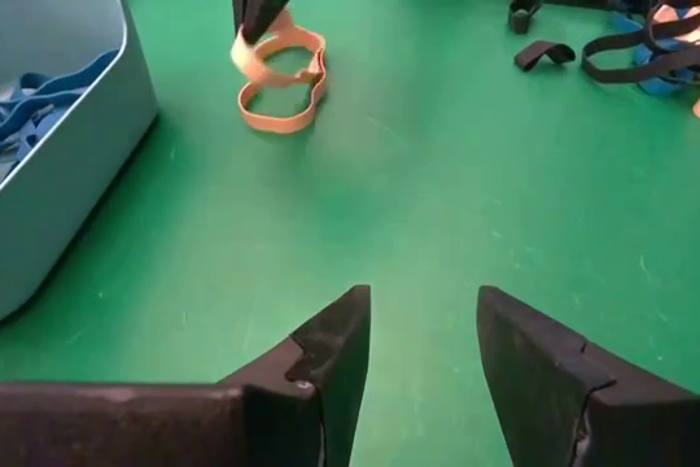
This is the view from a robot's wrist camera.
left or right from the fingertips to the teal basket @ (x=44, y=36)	left
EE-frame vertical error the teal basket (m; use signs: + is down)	-0.09
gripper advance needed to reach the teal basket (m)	0.28
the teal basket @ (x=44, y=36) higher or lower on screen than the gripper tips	higher
